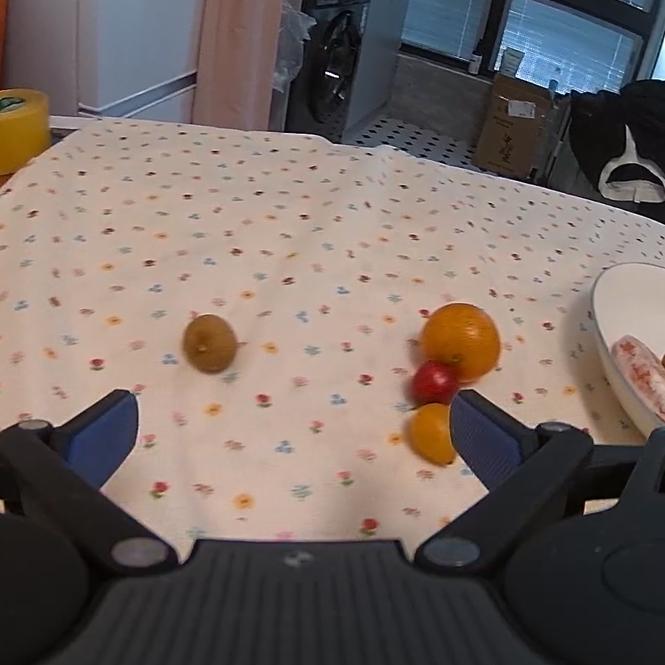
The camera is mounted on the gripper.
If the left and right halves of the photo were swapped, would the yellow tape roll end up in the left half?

no

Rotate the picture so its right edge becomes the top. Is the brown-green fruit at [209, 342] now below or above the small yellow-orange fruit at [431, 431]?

below

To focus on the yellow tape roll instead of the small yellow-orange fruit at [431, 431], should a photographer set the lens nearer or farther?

farther

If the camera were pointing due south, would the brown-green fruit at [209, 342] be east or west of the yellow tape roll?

west

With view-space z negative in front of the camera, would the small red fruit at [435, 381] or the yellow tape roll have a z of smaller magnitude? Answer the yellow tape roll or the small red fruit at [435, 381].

the small red fruit

